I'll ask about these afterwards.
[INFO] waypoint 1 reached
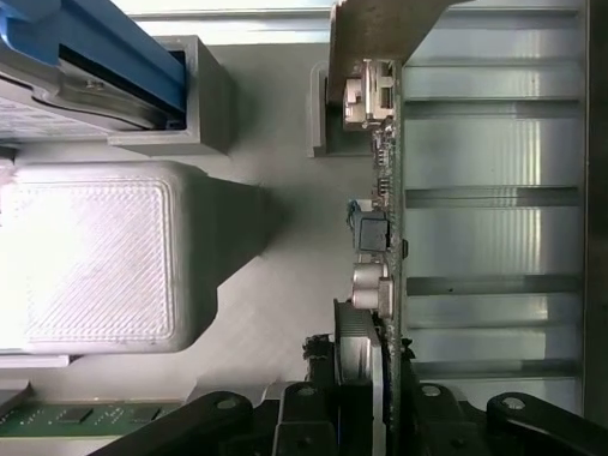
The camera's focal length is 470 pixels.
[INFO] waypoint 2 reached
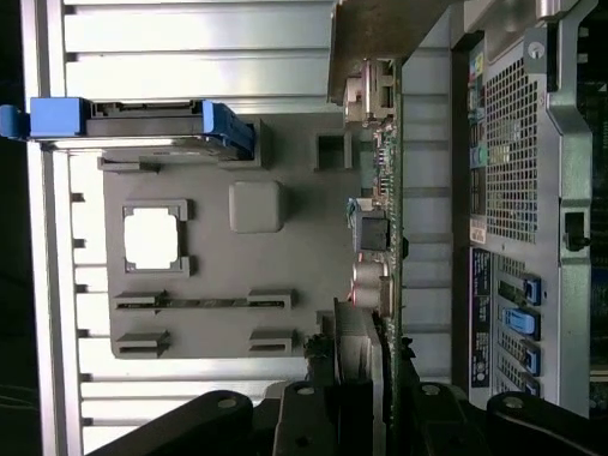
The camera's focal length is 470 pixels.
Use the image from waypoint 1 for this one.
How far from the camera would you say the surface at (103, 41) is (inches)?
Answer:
4.3 in
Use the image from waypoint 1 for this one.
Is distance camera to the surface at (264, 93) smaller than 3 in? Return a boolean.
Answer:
false
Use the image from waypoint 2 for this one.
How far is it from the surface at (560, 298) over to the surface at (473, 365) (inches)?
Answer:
6.9 in
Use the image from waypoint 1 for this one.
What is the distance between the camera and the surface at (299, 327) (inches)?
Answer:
8.4 in
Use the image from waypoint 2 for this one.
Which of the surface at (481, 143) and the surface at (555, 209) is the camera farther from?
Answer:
the surface at (481, 143)
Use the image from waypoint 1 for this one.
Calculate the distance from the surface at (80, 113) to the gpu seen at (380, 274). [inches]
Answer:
3.8 in
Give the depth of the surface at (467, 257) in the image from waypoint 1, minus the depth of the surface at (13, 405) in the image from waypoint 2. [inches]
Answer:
-44.8 in
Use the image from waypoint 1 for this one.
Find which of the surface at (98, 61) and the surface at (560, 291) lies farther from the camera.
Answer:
the surface at (560, 291)
